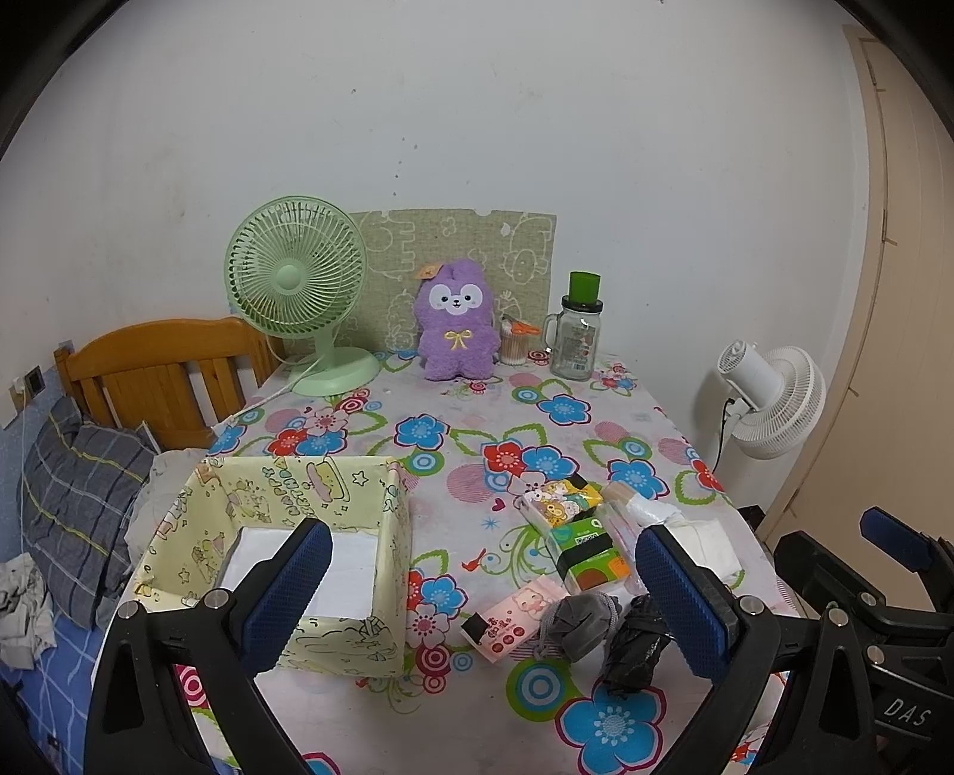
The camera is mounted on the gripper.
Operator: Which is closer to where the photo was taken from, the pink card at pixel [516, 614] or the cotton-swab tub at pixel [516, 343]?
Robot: The pink card sits closer.
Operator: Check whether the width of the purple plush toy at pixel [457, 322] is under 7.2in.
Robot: Yes.
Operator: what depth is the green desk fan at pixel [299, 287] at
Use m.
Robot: 0.428m or so.
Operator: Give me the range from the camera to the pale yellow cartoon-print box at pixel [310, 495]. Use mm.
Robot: 295mm.
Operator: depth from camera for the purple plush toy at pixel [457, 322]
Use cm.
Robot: About 58.9cm from the camera.
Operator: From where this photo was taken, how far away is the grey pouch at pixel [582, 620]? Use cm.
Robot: The depth is 22.6cm.
